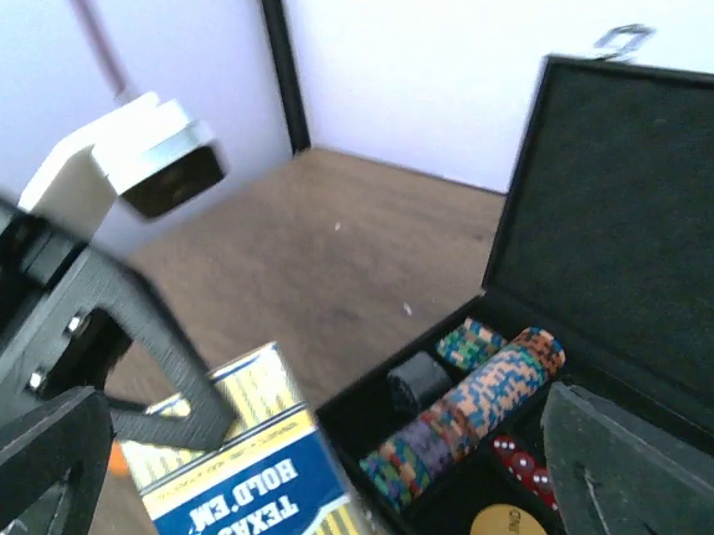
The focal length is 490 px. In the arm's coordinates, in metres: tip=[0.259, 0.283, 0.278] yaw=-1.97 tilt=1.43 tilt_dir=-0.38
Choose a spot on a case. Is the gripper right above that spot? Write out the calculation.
Case: at (602, 260)
Spot straight below the gripper: below the image
Error right in the image ≈ 0.187 m
Error up in the image ≈ 0.234 m
Image right, in the arm's axes = (cos(yaw), sin(yaw)) = (cos(-1.97), sin(-1.97)) = (-0.389, -0.921)
Image up, in the arm's axes = (-sin(yaw), cos(yaw)) = (0.921, -0.389)
Move = error right × image right + error up × image up = 0.187 × (-0.389, -0.921) + 0.234 × (0.921, -0.389) = (0.143, -0.263) m
Target = tip + move = (0.259, 0.283) + (0.143, -0.263) = (0.402, 0.020) m
Length of the move = √(0.143² + (-0.263)²) = 0.299 m
Lined up (within 0.02 m)? 0.299 ≥ 0.02, so no
